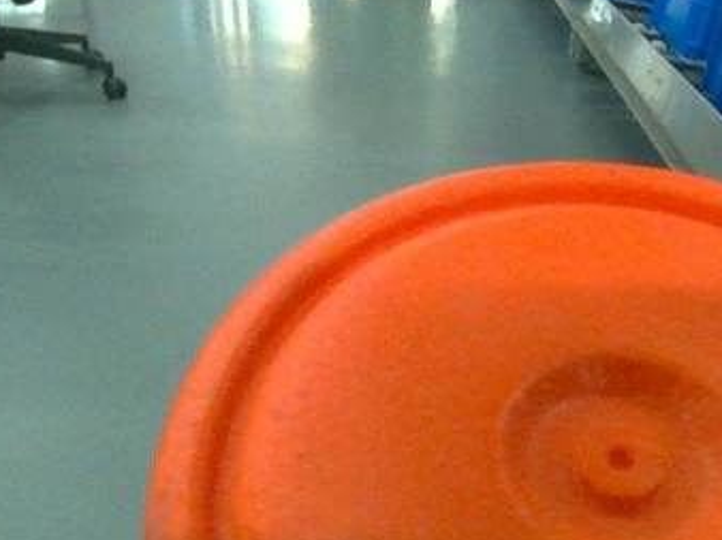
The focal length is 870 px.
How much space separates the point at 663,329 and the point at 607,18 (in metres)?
1.55

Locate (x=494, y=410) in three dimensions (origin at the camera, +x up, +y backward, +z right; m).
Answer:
(-0.013, -0.078, 0.012)

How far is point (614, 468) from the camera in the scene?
7.3cm

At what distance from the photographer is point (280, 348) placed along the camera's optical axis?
8.2 cm

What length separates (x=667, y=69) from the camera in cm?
114.5

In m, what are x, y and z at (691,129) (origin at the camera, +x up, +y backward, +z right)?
(0.169, -1.016, 0.394)

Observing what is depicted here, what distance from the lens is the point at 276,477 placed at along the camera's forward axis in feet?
0.25

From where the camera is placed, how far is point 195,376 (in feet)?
0.27

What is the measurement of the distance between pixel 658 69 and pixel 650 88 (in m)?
0.04

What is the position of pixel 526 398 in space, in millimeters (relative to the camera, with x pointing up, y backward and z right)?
(-12, -79, 15)

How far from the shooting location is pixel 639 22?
1.50 metres

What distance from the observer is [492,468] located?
76 millimetres

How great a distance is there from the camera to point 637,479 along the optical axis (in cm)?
7.2

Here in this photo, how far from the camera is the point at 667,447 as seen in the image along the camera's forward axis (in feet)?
0.25
